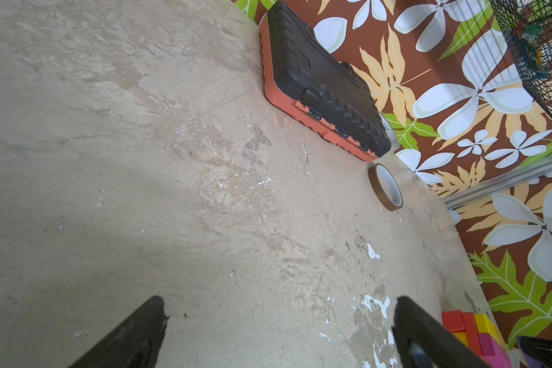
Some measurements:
- Does the magenta block at pixel (494, 352) appear somewhere other than left of the photo's centre?
- yes
- Suppose a robot must pull the magenta block at pixel (494, 352), not push it, so it lines up with the image centre. Which side of the magenta block at pixel (494, 352) should the gripper hold, left or right?
- left
